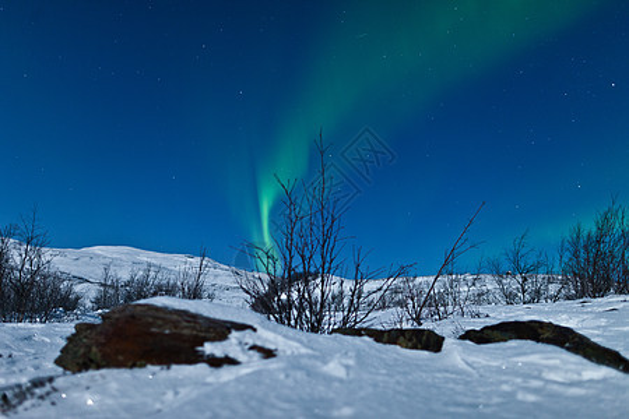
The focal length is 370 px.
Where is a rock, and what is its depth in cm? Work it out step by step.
Position in the image: (147, 338)
Edge pixels: (63, 347), (270, 349)
Apparent span = √((270 - 63)² + (349 - 347)²) = 207 px
True span ≈ 120.0 cm
Depth = focal length · true span / apparent span = 370 · 120.0 / 207 = 214.5 cm
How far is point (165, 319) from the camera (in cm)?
219.5
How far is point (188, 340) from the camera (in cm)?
216.0
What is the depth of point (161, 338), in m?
2.161
